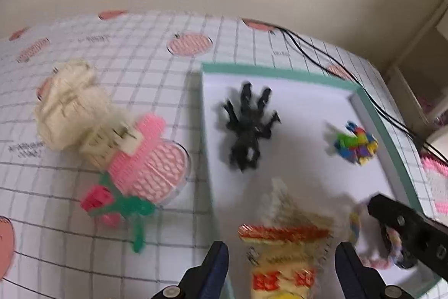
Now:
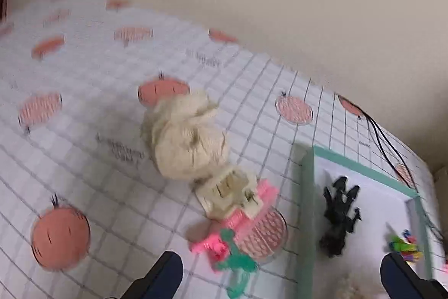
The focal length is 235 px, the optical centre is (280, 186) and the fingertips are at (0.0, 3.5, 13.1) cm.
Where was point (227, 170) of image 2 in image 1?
[104, 118]
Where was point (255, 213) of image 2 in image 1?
[135, 149]
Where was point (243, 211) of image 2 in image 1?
[122, 150]
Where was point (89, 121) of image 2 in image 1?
[3, 138]
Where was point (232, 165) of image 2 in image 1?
[111, 113]
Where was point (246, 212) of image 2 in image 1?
[126, 150]
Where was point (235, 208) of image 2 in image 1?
[113, 150]
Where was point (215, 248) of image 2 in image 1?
[99, 198]
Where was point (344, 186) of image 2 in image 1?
[249, 93]
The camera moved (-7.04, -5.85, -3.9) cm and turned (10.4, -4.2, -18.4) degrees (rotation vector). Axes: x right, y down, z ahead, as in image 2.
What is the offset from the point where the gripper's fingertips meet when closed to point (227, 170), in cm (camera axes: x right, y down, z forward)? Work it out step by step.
Match in image 1: (104, 118)
Lens distortion: too large to triangulate
Depth by eye ~ 22.1 cm
Right of the camera = (x - centre x) * depth / focal length = (227 - 280) * 22.1 / 235 = -5.0 cm
Down from the camera = (y - centre y) * depth / focal length = (170 - 186) * 22.1 / 235 = -1.5 cm
From the fingertips = (right, down, depth) - fingertips = (-5.0, -1.5, 22.1) - (0.0, 3.5, 13.1) = (-5.0, -5.0, 9.0) cm
Would closing now pinch that exact spot? no
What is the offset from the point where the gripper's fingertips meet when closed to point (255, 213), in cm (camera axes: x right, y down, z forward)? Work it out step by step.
Match in image 1: (135, 149)
Lens distortion: too large to triangulate
Depth by eye ~ 21.2 cm
Right of the camera = (x - centre x) * depth / focal length = (255 - 280) * 21.2 / 235 = -2.3 cm
Down from the camera = (y - centre y) * depth / focal length = (213 - 186) * 21.2 / 235 = 2.4 cm
From the fingertips = (right, down, depth) - fingertips = (-2.3, 2.4, 21.2) - (0.0, 3.5, 13.1) = (-2.3, -1.1, 8.1) cm
Would closing now pinch that exact spot? no
